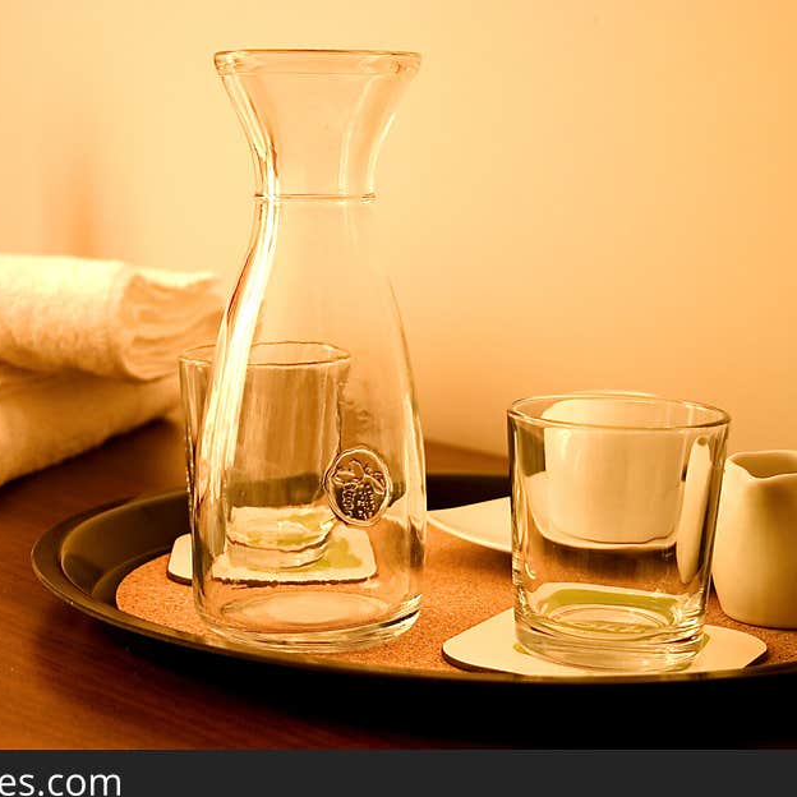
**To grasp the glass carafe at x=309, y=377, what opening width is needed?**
8.2 centimeters

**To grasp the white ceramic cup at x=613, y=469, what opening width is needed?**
5.9 centimeters

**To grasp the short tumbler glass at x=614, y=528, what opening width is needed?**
7.7 centimeters

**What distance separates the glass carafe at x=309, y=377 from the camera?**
82.2 centimeters

